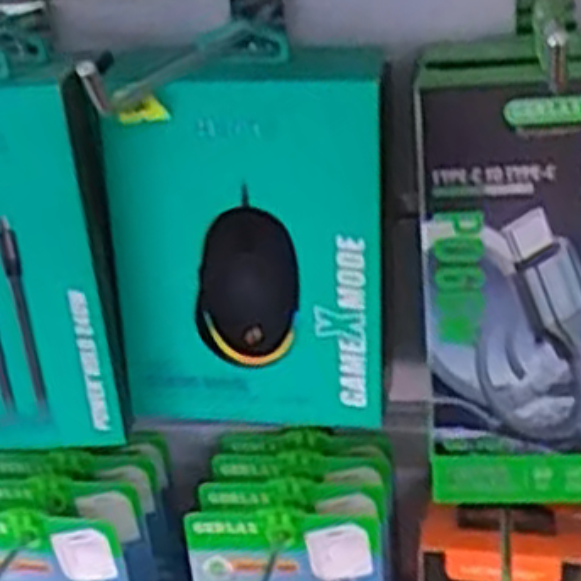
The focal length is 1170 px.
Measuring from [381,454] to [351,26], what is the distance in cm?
19.3

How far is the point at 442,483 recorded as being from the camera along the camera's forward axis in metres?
0.480

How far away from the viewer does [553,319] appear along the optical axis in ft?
1.455

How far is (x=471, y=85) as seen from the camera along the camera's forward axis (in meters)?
0.418

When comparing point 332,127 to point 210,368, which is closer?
point 332,127

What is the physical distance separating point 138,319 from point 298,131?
11.5cm

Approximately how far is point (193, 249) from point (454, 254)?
11.8 centimetres

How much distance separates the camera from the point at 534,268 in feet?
1.433

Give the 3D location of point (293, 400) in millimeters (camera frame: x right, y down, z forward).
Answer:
(2, 48, 507)

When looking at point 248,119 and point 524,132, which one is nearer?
point 524,132

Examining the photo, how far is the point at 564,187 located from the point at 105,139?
181mm

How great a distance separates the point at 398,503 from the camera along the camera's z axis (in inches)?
22.77

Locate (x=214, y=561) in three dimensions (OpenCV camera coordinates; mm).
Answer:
(-34, 121, 514)

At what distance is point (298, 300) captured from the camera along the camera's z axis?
48.8cm

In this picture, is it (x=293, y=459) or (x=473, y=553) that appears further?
(x=293, y=459)

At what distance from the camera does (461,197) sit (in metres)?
0.428

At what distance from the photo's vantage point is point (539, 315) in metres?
0.444

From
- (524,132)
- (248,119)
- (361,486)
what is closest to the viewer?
(524,132)

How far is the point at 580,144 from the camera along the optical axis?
1.362 ft

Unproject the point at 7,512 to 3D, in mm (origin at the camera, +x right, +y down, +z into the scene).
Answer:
(-126, 99, 516)

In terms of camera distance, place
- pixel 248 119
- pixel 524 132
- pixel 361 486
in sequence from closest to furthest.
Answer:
1. pixel 524 132
2. pixel 248 119
3. pixel 361 486

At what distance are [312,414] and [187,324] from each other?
0.067 metres

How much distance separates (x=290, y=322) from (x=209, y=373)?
45 millimetres
